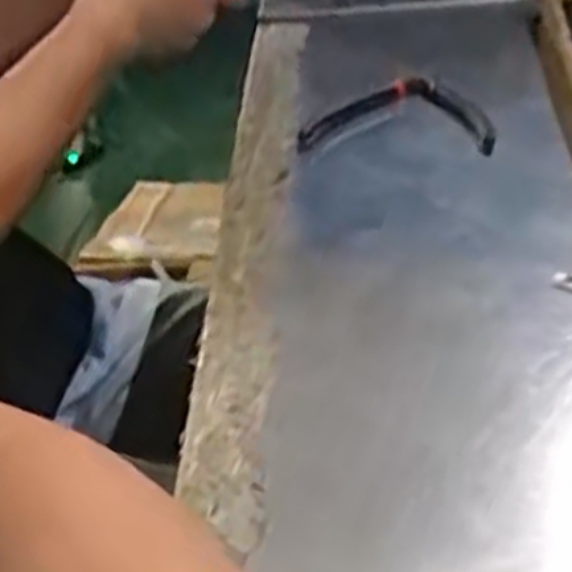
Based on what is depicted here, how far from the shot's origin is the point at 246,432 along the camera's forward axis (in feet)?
1.50

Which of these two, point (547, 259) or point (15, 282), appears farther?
point (15, 282)

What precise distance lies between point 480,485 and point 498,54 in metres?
0.49

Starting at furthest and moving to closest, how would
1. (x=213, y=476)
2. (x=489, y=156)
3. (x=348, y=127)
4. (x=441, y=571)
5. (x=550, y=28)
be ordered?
(x=550, y=28)
(x=348, y=127)
(x=489, y=156)
(x=213, y=476)
(x=441, y=571)

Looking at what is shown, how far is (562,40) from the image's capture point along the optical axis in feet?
2.53

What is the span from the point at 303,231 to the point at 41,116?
1.254ft

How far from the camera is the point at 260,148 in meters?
0.72

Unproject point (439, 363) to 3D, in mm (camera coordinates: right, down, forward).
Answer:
(74, 38, 490)

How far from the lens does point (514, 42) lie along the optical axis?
82.3 centimetres

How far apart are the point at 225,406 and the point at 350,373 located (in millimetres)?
62

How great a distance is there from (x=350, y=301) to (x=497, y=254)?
0.290ft

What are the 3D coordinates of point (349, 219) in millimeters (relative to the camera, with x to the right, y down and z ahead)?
(39, -39, 626)

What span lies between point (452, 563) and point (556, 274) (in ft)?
0.68

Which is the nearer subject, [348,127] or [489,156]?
[489,156]

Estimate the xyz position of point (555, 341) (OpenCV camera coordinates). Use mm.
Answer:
(132, 27, 493)

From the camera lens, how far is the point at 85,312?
3.112 ft

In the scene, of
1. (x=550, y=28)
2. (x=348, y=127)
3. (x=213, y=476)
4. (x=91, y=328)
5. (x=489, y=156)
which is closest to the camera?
(x=213, y=476)

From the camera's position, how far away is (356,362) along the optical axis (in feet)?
1.61

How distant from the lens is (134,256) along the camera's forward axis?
190.7cm

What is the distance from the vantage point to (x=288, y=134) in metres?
0.73

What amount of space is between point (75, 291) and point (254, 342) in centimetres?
47.2

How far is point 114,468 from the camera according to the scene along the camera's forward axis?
35.1 centimetres
